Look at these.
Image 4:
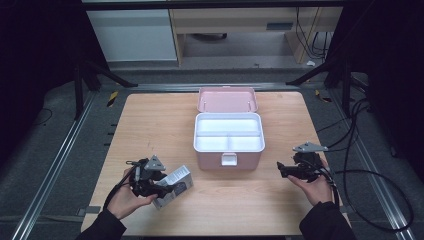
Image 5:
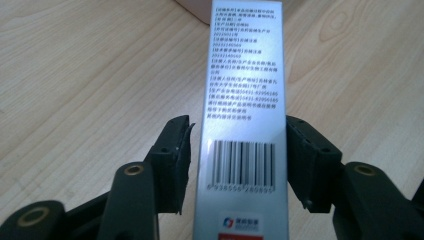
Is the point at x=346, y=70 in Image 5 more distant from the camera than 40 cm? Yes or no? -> No.
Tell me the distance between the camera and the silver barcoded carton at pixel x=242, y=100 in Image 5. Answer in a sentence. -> The camera is 10.4 cm from the silver barcoded carton at pixel x=242, y=100 in Image 5.
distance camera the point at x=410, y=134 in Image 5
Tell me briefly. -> It's roughly 18.3 cm from the lens.
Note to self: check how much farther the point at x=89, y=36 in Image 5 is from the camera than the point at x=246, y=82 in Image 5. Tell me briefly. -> My estimate is 9.4 cm.
